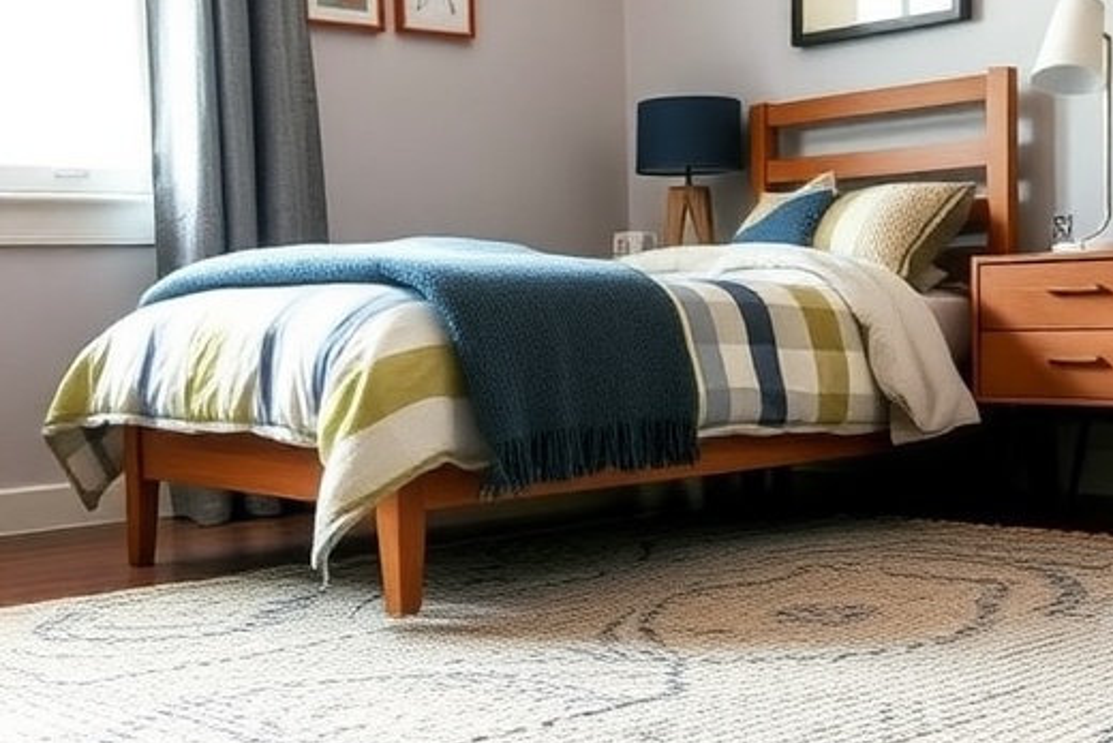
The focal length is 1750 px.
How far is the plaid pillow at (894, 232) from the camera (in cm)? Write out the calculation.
Edges: (816, 234), (961, 232)
Actual size ≈ 33.5 cm
Size in the image = √((961 − 816)² + (234 − 232)²) = 145 px
Depth = focal length × actual size ÷ size in the image = 1750 × 33.5 ÷ 145 = 404.3 cm
